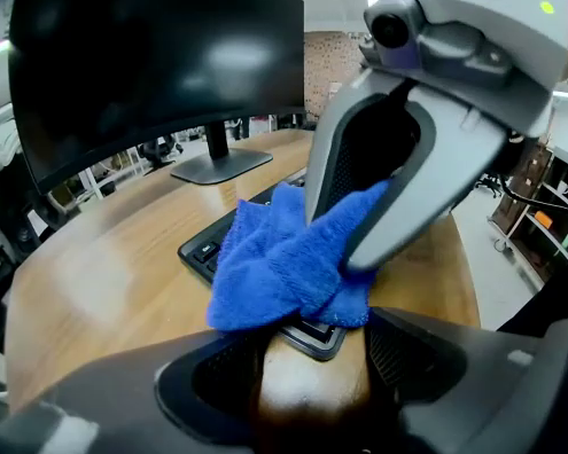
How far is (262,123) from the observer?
11.441ft

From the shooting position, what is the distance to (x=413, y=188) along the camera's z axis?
0.07 metres

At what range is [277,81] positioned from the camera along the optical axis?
353 millimetres

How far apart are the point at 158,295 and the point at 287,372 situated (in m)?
0.12

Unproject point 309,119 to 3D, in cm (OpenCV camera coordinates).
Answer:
(40.4, -193.4, 281.0)

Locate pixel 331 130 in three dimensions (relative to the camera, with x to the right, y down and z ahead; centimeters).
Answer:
(3.1, -6.7, 10.7)

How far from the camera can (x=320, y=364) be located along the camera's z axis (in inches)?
3.35

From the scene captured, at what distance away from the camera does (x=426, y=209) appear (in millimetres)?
66

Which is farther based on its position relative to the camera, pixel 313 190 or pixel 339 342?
pixel 313 190

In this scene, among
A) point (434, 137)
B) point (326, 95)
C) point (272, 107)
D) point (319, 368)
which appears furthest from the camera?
point (326, 95)

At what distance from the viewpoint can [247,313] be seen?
3.52 inches

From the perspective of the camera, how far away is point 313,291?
97 mm

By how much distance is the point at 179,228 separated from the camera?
0.20 metres

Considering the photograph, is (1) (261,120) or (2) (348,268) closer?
(2) (348,268)

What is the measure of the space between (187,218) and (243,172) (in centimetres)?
14.5

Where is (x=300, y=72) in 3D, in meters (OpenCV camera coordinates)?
(0.030, -0.443, 0.401)

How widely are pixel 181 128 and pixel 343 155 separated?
0.26 meters

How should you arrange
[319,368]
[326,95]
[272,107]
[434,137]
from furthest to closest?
[326,95] > [272,107] > [319,368] > [434,137]

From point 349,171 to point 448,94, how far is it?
0.253ft

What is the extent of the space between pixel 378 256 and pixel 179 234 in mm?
200

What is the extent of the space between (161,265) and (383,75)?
241 mm

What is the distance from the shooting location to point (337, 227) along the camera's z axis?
3.86 inches

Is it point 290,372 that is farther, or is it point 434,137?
point 290,372
